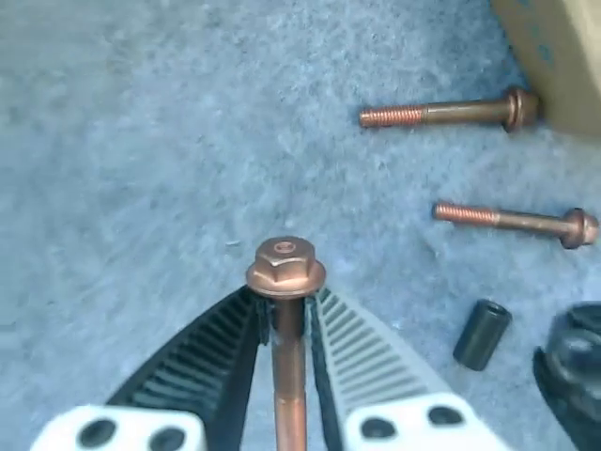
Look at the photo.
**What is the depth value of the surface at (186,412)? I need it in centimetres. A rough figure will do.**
about 8 cm

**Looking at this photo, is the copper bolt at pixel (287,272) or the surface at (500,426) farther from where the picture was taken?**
the surface at (500,426)

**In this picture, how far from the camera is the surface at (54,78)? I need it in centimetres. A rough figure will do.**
about 20 cm

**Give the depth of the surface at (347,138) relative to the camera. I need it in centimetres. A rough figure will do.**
about 20 cm

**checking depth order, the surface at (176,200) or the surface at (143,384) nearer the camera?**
the surface at (143,384)

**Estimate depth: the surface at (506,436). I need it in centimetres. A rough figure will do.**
about 25 cm

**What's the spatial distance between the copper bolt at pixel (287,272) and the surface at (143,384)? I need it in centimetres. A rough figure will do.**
about 4 cm

